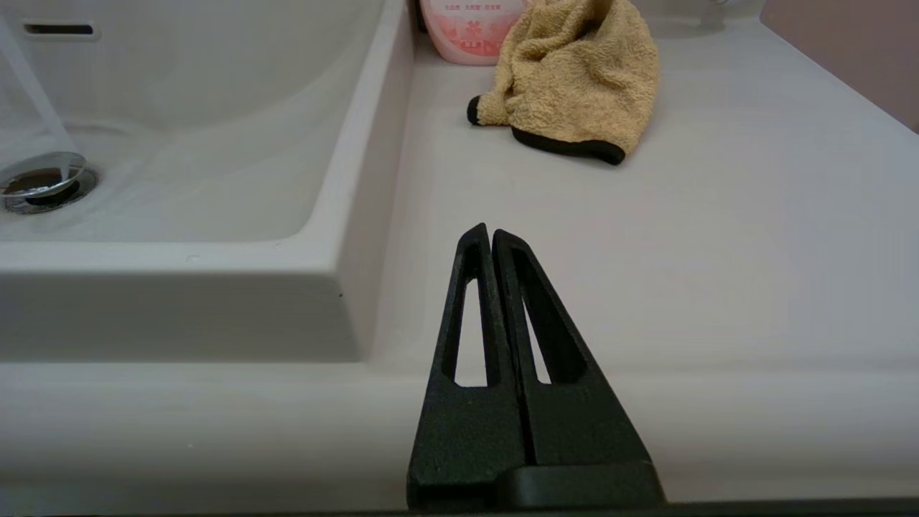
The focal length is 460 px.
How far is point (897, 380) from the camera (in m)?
0.187
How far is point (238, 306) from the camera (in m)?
0.175
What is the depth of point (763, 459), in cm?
17.5
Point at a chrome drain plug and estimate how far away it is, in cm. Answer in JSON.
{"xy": [49, 180], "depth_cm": 37.6}
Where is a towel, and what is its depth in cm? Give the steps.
Location: (572, 94)
Endpoints: (500, 56), (656, 90)
Apparent size = sqrt((656 - 500)**2 + (90 - 56)**2) = 160 px
Actual size ~ 11.7 cm
Depth = focal length * actual size / apparent size = 460 * 11.7 / 160 = 33.6 cm
